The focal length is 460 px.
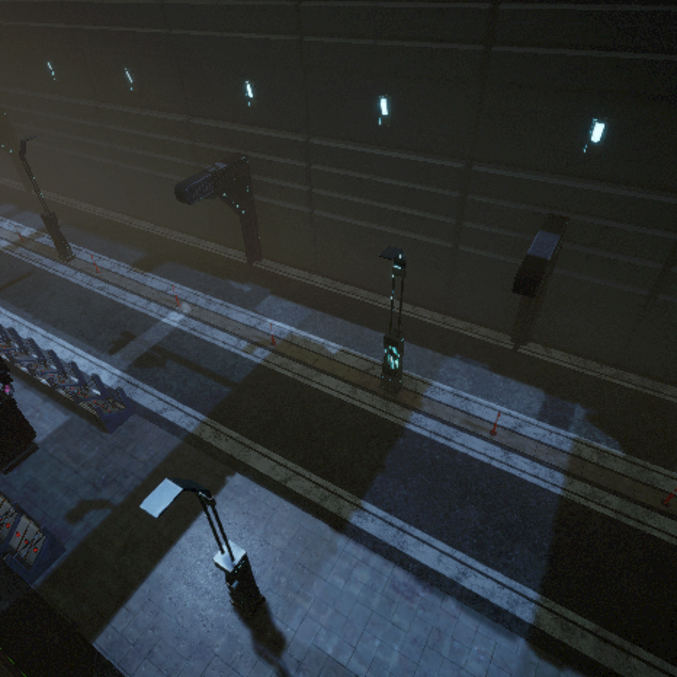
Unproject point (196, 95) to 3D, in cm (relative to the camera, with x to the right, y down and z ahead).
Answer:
(-576, -984, 1839)

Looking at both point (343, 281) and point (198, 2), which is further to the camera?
point (343, 281)

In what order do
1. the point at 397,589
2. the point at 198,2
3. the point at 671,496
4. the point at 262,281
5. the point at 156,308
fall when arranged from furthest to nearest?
the point at 262,281, the point at 156,308, the point at 198,2, the point at 671,496, the point at 397,589

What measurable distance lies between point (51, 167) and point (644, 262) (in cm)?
3036

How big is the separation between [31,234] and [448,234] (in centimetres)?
2209

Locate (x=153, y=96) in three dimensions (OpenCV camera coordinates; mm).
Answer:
(-8047, -10472, 19602)

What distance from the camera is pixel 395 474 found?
13.2 metres

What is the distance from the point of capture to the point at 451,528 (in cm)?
1205

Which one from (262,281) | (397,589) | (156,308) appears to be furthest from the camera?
(262,281)

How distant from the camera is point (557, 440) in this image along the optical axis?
14.0m

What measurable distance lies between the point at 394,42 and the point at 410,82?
3.80 ft

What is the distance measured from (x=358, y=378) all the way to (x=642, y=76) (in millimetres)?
11027

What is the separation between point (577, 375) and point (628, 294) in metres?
3.08

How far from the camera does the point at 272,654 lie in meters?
9.98

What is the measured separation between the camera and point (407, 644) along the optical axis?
10.1 meters

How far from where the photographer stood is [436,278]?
17.8 meters

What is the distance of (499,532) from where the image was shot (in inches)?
471

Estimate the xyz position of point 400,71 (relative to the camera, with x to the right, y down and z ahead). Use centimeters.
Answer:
(181, -794, 1384)

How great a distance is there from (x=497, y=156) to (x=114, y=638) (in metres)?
16.1

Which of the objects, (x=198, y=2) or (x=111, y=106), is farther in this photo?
(x=111, y=106)

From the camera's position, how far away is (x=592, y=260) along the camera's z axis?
14.4 metres

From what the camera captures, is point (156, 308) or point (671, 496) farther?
point (156, 308)

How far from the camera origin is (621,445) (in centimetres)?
1386
